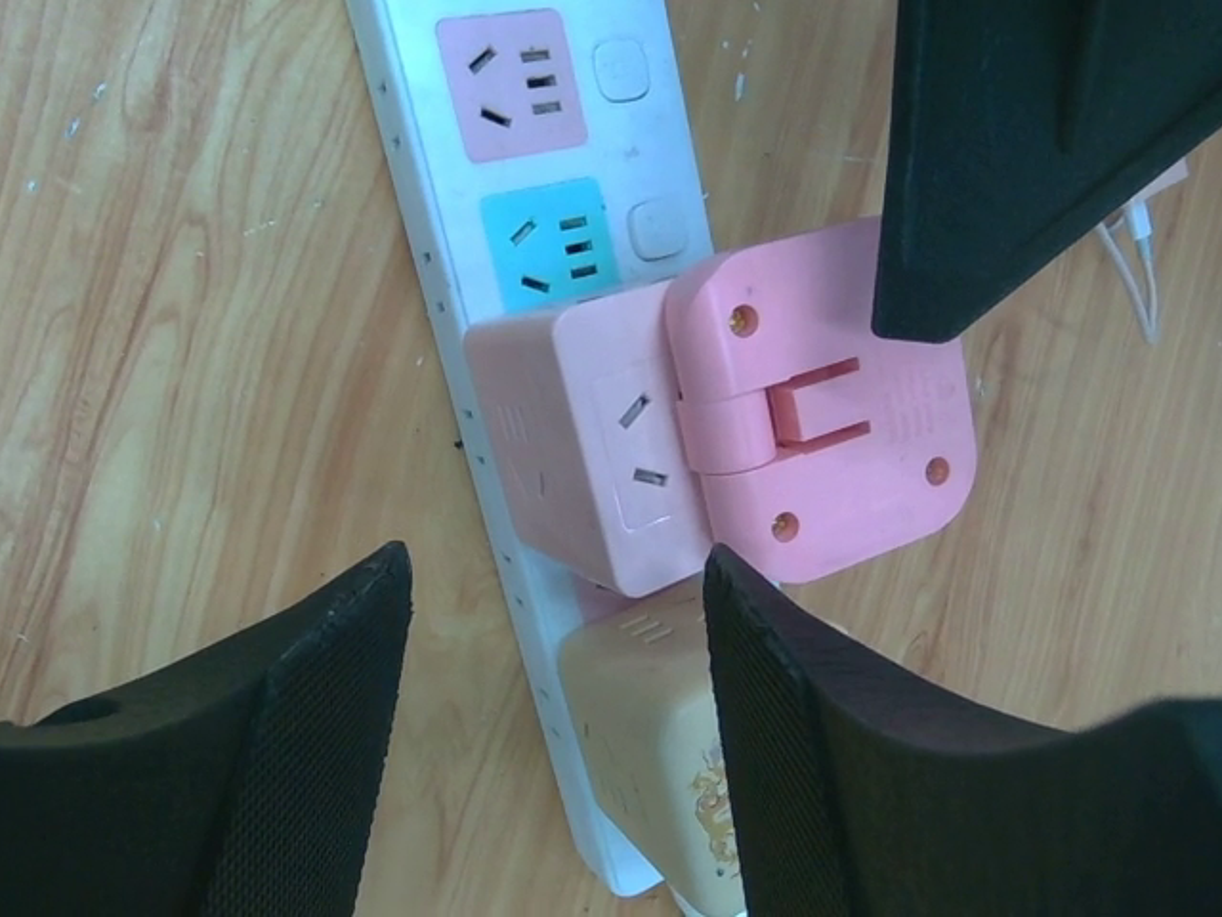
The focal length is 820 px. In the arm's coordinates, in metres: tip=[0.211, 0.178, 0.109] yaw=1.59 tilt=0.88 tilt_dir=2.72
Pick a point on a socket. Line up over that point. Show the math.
Socket: at (508, 58)
Spot straight below the gripper: (414, 494)
Error right in the picture ≈ 0.017 m
Error up in the picture ≈ 0.112 m
Picture right, in the arm's axes = (cos(yaw), sin(yaw)) = (cos(1.59), sin(1.59)) = (-0.019, 1.000)
Picture up, in the arm's axes = (-sin(yaw), cos(yaw)) = (-1.000, -0.019)
Move = error right × picture right + error up × picture up = 0.017 × (-0.019, 1.000) + 0.112 × (-1.000, -0.019) = (-0.112, 0.015) m
New position = tip + move = (0.211, 0.178) + (-0.112, 0.015) = (0.099, 0.193) m
Length of the move = √((-0.112)² + 0.015²) = 0.113 m
Lined up before the move (within 0.02 m)? 0.113 ≥ 0.02, so no
